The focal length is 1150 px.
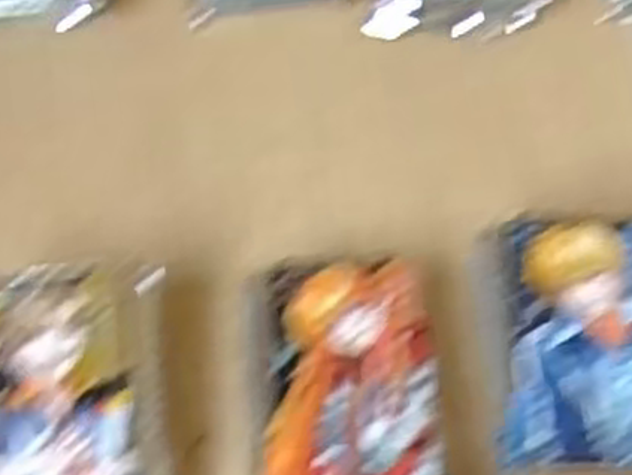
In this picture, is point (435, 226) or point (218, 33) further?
point (218, 33)

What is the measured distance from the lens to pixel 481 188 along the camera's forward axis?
1.421 ft

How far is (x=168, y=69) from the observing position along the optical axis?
469 mm

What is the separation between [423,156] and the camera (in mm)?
445

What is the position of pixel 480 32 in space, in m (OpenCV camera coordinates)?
(0.068, -0.085, 0.469)

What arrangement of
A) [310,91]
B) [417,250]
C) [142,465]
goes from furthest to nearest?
[310,91] → [417,250] → [142,465]

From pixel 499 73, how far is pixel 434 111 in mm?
32

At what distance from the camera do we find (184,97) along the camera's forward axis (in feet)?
1.52

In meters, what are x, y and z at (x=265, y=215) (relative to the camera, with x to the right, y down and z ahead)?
(-0.019, -0.008, 0.436)

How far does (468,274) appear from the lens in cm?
41.1

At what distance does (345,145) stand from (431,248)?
0.06 meters

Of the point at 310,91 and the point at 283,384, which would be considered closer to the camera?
the point at 283,384

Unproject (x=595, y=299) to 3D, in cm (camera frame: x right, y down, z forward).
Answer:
(9.3, 2.0, 38.1)

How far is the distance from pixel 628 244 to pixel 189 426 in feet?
0.53

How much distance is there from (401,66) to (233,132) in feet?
0.24

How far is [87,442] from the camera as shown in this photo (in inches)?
14.48

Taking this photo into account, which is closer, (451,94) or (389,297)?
(389,297)

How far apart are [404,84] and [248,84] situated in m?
0.06

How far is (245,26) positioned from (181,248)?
105mm

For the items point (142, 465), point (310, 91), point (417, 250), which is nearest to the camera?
point (142, 465)

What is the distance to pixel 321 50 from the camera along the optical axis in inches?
18.55

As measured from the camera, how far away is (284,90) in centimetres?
46.4

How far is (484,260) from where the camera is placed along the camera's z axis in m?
0.41
